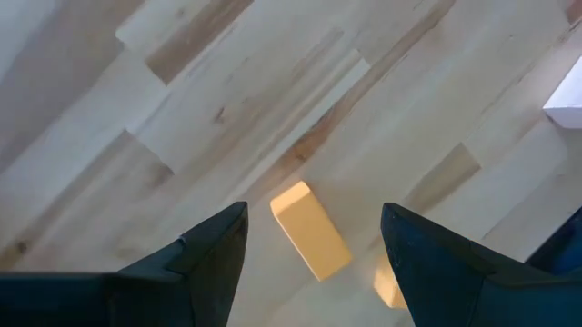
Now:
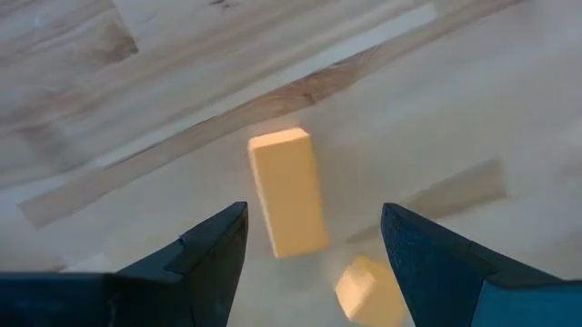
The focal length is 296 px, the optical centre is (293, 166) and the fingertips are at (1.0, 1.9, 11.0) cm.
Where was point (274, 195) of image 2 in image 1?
[302, 240]
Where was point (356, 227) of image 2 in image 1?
[372, 236]
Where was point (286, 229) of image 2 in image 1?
[319, 260]
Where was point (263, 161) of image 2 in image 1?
[285, 215]
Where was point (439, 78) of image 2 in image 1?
[391, 106]
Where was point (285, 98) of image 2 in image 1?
[285, 165]
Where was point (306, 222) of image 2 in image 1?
[331, 250]
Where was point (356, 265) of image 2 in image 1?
[383, 264]
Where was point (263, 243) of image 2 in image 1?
[306, 273]
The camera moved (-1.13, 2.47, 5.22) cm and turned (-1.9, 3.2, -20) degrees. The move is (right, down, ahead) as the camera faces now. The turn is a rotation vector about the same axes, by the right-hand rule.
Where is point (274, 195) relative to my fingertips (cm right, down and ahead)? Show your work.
Match in image 1: (302, 240)
Lens distortion: small
With the camera's turn undone = (302, 240) rotated by (1.9, -3.2, 20) degrees = (262, 226)
Parallax in y = 226 - 195 = 31 px
Pixels from centre = 226 - 166 = 60 px
Depth = (focal length × move down - pixels from centre × move ahead) / parallax = (296 × 2.47 - 60 × 5.22) / 31 = (731.12 - 313.2) / 31 = 417.92 / 31 = 13.5 cm
Right of the camera = (x - centre x) × depth / focal length = (274 - 293) × 13.5 / 296 = -0.9 cm
Down from the camera = (y - centre y) × depth / focal length = (195 - 166) × 13.5 / 296 = 1.3 cm
From the fingertips = (right, down, depth) - fingertips = (-0.9, 1.3, 13.5) - (1.0, 1.9, 11.0) = (-1.9, -0.6, 2.5) cm
Between the fingers? no
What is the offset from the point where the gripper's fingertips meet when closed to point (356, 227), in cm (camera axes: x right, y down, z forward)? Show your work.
Match in image 1: (372, 236)
Lens distortion: small
With the camera's turn undone = (372, 236) rotated by (1.9, -3.2, 20) degrees = (328, 245)
Parallax in x = 328 - 356 = -28 px
Pixels from centre = 328 - 293 = 35 px
Depth = (focal length × move right - pixels from centre × move ahead) / parallax = (296 × (-1.13) - 35 × 5.22) / (-28) = (-334.48 - 182.7) / (-28) = -517.18 / (-28) = 18.5 cm
Right of the camera = (x - centre x) × depth / focal length = (356 - 293) × 18.5 / 296 = 3.9 cm
Down from the camera = (y - centre y) × depth / focal length = (227 - 166) × 18.5 / 296 = 3.8 cm
From the fingertips = (right, down, depth) - fingertips = (3.9, 3.8, 18.5) - (1.0, 1.9, 11.0) = (2.9, 1.9, 7.5) cm
Between the fingers? no
